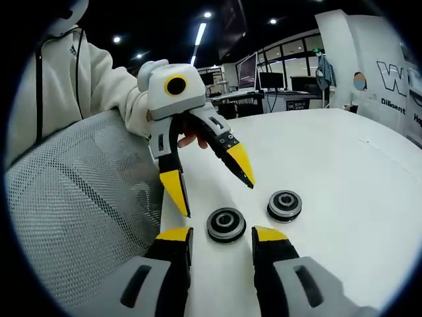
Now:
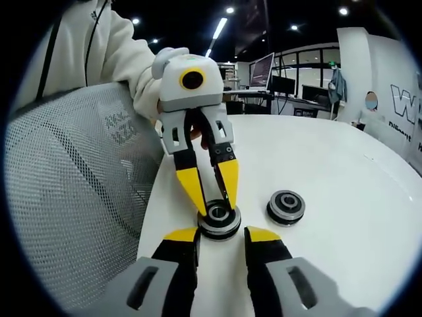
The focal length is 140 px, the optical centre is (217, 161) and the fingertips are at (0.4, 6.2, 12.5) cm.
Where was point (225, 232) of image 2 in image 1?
[232, 236]
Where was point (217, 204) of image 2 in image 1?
[222, 212]
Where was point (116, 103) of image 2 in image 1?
[112, 130]
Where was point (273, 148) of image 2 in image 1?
[268, 149]
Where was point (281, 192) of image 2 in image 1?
[278, 193]
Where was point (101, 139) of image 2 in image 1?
[106, 168]
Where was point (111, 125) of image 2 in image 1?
[112, 152]
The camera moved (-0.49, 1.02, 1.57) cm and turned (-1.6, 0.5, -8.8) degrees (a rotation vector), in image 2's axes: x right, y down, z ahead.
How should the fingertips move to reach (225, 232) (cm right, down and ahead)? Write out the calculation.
Same point in image 1: (232, 236)
Lens distortion: too large to triangulate
Estimated depth ≈ 11.0 cm
Right of the camera ≈ 0.7 cm
Down from the camera ≈ 6.1 cm
From the fingertips = (right, down, depth) - fingertips = (0.7, 6.1, 11.0) - (0.4, 6.2, 12.5) = (0.3, -0.1, -1.5) cm
Is that point where the fingertips would close? yes
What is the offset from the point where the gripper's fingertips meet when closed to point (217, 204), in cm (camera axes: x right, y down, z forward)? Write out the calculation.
Same point in image 1: (222, 212)
Lens distortion: small
With the camera's turn undone = (222, 212) rotated by (1.6, -0.5, 8.8) degrees = (213, 208)
Disparity in x = 213 - 217 = -4 px, too small to triangulate
Estimated depth ≈ 13.4 cm
Right of the camera = (x - centre x) · depth / focal length = (217 - 217) · 13.4 / 140 = 0.0 cm
Down from the camera = (y - centre y) · depth / focal length = (204 - 161) · 13.4 / 140 = 4.1 cm
From the fingertips = (right, down, depth) - fingertips = (0.0, 4.1, 13.4) - (0.4, 6.2, 12.5) = (-0.4, -2.1, 0.9) cm
Is that point where the fingertips would close? no
